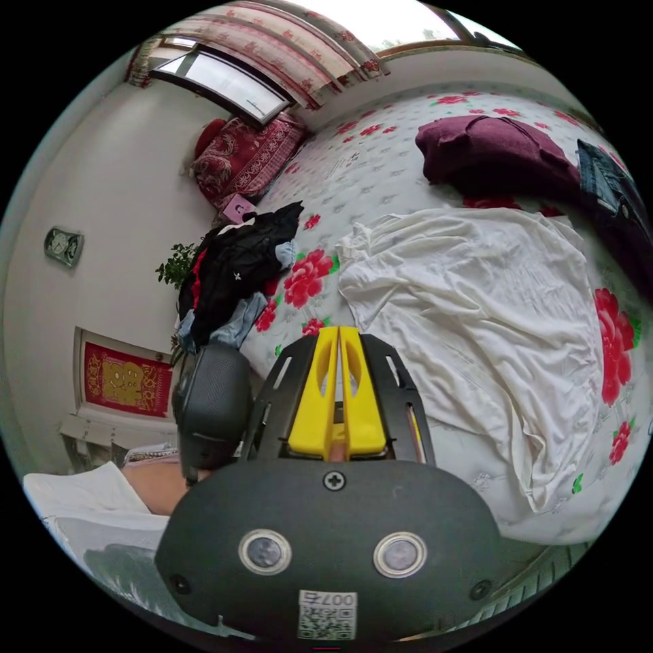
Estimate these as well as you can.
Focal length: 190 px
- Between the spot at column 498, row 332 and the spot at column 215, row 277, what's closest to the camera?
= spot at column 498, row 332
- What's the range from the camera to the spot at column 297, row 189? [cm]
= 106.5
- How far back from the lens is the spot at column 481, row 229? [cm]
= 33.9
